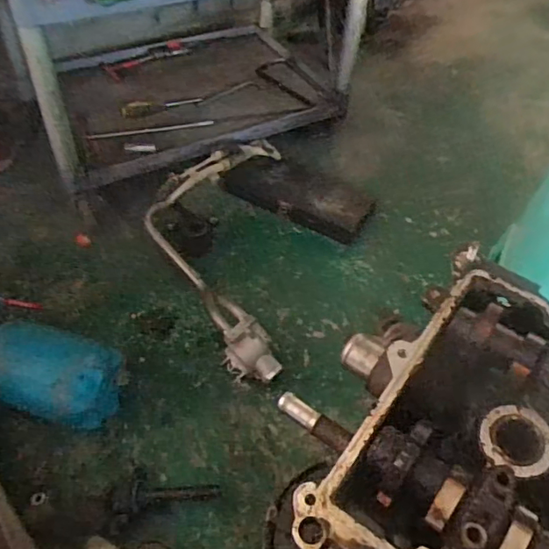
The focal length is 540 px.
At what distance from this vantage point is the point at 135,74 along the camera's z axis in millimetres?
1314

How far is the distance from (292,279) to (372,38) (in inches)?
34.99

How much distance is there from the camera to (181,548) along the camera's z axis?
731mm

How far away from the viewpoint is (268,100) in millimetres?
1271

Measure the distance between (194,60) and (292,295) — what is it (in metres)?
0.725

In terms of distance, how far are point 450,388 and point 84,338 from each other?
724mm

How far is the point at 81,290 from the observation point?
106.4cm

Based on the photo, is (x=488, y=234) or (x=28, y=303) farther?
(x=488, y=234)

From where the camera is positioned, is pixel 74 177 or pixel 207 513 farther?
pixel 74 177

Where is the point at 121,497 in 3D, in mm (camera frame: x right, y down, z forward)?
(-215, 314, 762)

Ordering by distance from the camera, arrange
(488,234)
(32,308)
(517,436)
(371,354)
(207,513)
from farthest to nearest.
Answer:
(488,234)
(32,308)
(207,513)
(371,354)
(517,436)

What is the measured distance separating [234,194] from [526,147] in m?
0.776

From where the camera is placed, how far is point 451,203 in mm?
1262

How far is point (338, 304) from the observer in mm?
1044

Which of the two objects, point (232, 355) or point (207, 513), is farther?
point (232, 355)

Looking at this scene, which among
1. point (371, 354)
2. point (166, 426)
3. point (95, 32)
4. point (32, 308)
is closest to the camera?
point (371, 354)

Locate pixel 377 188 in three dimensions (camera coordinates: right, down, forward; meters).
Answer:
(0.241, -0.202, 1.268)

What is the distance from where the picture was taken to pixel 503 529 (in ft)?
0.884

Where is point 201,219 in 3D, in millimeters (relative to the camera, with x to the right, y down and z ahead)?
(-150, -112, 1111)

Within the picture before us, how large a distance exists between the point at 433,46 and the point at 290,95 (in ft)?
2.077

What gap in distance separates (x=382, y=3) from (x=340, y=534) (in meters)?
1.651

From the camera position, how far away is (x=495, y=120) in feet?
4.838

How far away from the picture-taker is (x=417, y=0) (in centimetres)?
171.6
